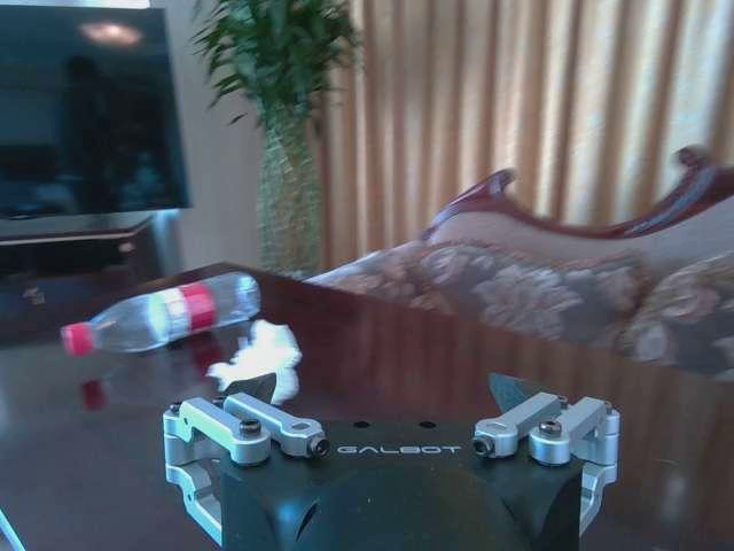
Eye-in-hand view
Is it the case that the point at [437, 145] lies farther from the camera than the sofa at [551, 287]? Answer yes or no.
yes
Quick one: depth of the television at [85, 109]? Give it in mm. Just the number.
2107
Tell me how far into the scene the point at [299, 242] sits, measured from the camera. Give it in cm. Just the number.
224.2
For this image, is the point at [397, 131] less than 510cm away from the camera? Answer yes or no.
yes
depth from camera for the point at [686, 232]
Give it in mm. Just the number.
1340
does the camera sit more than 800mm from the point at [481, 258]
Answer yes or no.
yes
